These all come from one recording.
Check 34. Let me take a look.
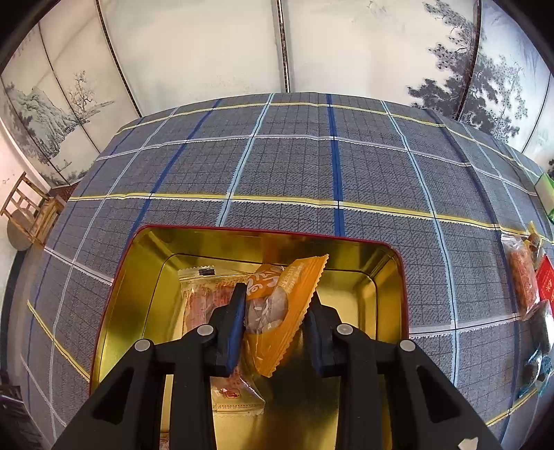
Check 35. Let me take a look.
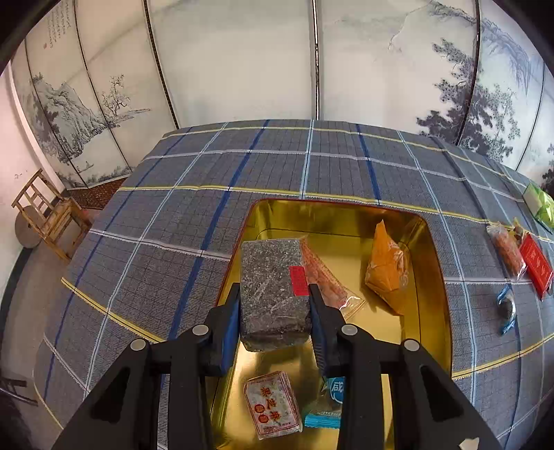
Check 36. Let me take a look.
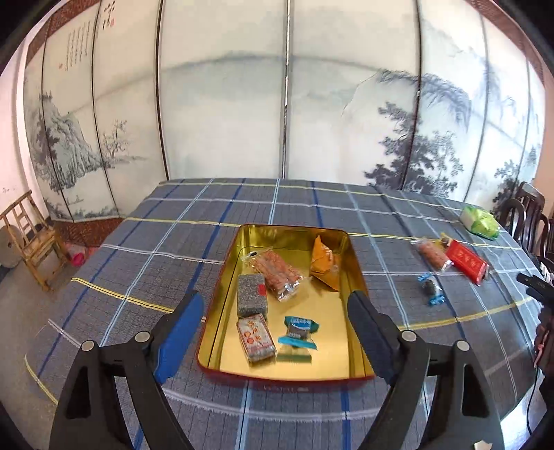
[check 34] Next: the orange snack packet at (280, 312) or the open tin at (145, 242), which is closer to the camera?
The orange snack packet, it seems.
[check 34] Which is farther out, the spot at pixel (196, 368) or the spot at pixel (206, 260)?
The spot at pixel (206, 260) is farther.
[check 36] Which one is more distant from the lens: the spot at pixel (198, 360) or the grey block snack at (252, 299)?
The grey block snack at (252, 299).
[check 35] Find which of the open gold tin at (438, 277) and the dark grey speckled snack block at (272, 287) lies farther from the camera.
My answer is the open gold tin.
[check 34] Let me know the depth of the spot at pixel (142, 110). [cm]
The spot at pixel (142, 110) sits about 51.8 centimetres away.
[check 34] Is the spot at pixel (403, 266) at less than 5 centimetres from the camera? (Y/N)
N
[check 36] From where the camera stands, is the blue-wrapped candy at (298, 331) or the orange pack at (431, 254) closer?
The blue-wrapped candy is closest.
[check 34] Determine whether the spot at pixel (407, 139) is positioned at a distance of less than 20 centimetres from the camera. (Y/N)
N
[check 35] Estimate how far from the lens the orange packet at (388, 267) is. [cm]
16.8 centimetres from the camera.
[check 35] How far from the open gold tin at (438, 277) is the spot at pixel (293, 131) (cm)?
About 38.0 centimetres apart.
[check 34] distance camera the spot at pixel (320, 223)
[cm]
The spot at pixel (320, 223) sits about 17.9 centimetres away.
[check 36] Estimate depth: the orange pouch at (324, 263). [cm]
It's roughly 30.2 centimetres from the lens.
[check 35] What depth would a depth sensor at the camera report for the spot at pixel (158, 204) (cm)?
Depth: 29.8 centimetres.
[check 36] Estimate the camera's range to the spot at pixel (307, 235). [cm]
The depth is 34.7 centimetres.
